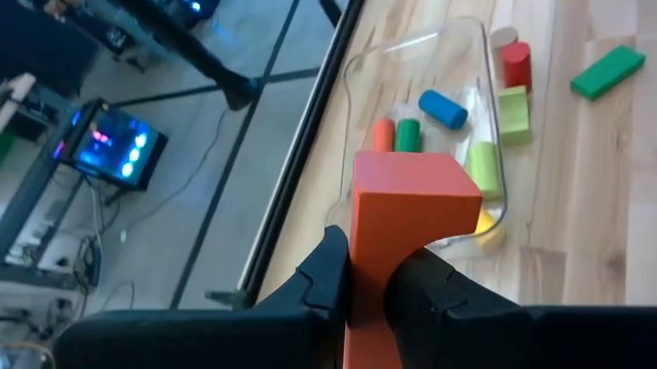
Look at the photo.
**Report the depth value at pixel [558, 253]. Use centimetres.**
32.1

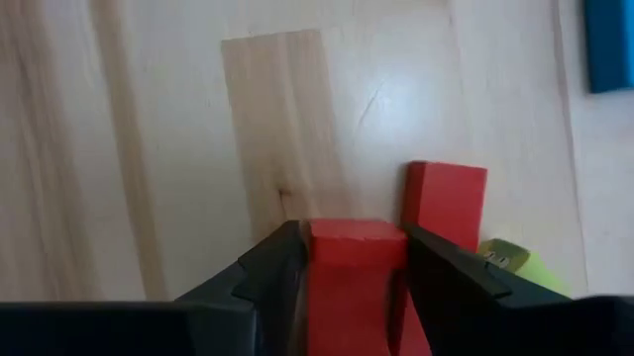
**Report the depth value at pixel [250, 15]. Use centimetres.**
11.6

